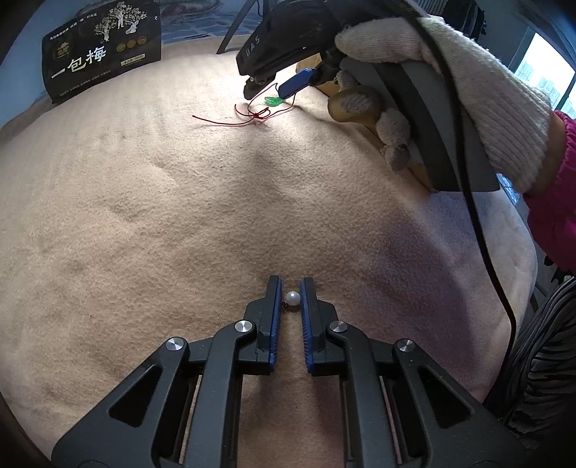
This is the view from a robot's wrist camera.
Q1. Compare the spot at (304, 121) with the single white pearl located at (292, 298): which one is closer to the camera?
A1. single white pearl located at (292, 298)

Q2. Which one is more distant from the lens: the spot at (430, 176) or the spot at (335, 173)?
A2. spot at (335, 173)

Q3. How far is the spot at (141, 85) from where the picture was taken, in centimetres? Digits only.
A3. 20.8

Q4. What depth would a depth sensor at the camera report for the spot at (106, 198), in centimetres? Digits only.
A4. 12.2

